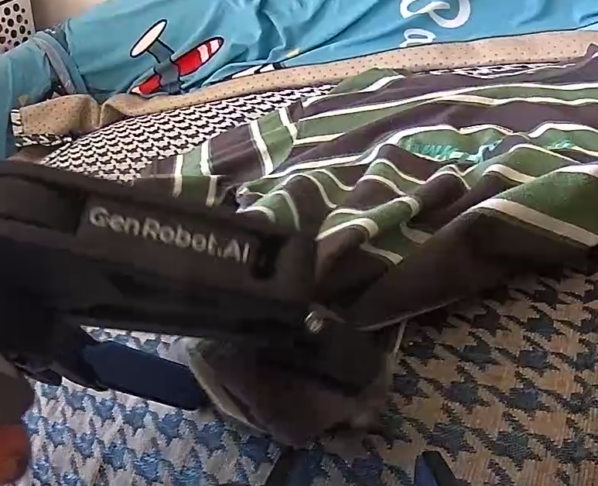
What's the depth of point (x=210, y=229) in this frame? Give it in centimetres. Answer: 12 cm
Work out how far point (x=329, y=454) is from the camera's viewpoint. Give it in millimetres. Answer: 207 mm
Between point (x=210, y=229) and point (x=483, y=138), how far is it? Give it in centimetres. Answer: 30 cm
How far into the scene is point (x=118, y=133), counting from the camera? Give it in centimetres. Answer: 71 cm
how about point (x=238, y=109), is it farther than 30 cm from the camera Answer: yes
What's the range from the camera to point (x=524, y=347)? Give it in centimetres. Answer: 22 cm
